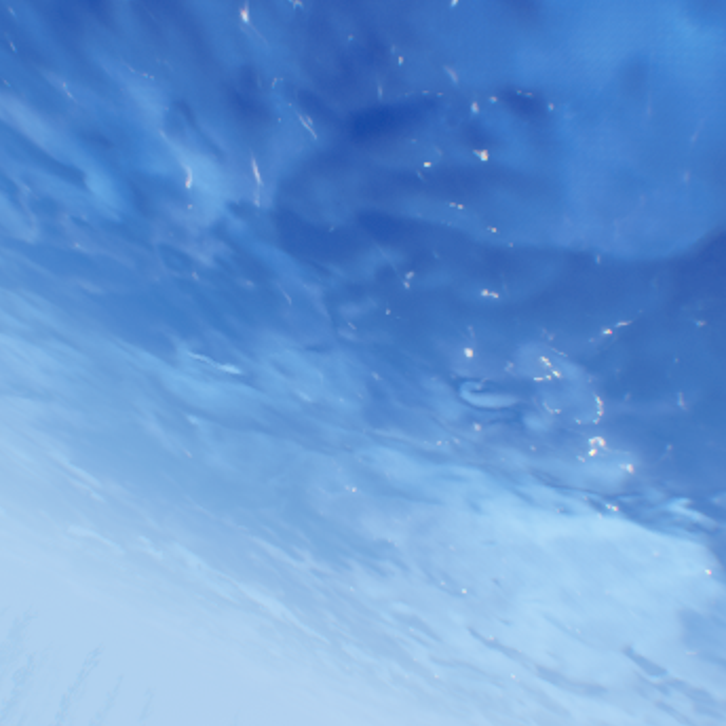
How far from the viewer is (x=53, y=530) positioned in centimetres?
4234

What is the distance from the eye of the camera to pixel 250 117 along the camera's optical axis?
29.7ft

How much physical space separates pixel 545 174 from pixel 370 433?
8153 millimetres

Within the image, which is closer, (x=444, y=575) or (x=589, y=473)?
(x=589, y=473)

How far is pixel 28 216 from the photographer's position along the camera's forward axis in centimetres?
1319

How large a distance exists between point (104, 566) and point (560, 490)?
40311 millimetres

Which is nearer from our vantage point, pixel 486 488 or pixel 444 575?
pixel 486 488

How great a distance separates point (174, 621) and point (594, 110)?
5520 centimetres

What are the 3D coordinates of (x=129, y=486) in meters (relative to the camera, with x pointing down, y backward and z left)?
(4.95, -26.51, 9.43)

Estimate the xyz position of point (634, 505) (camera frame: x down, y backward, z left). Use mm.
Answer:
(2714, -13340, -5116)

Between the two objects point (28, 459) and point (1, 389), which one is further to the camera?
point (28, 459)

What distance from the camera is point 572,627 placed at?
19855 millimetres

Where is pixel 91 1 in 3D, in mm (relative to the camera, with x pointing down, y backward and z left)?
(-4686, -8456, 3529)

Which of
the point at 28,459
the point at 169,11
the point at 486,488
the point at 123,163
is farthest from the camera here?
the point at 28,459

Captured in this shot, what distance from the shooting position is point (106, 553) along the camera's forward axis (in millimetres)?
41300

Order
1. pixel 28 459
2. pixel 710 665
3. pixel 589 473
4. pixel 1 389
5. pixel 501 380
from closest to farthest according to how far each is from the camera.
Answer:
1. pixel 501 380
2. pixel 589 473
3. pixel 710 665
4. pixel 1 389
5. pixel 28 459

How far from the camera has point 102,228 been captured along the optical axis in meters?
12.6

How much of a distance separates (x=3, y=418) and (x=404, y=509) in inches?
690

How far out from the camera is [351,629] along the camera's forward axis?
31143 millimetres

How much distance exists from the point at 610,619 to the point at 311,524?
8907mm

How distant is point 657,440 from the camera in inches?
451

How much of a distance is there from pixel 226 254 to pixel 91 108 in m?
3.14

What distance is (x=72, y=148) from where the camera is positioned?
36.0ft
